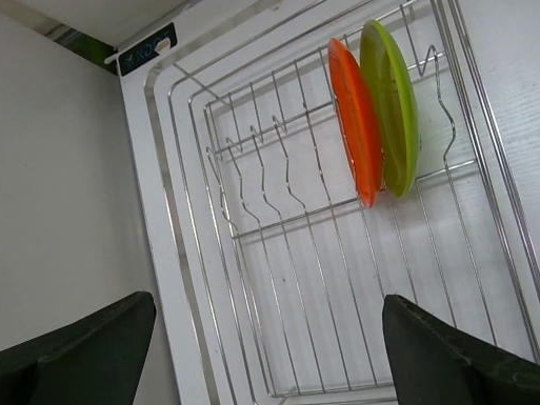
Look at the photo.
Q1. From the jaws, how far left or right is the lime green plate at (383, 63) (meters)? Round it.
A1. right: 0.08m

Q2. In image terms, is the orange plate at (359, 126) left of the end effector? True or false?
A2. false

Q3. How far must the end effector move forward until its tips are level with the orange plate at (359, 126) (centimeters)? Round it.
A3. 19cm

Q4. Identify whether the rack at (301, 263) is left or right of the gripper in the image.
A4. right

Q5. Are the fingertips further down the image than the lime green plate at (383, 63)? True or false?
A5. true

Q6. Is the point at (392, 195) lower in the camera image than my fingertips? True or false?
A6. false

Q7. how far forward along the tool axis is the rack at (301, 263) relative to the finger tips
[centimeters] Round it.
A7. 22cm

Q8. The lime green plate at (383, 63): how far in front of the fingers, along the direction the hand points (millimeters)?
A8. 234mm

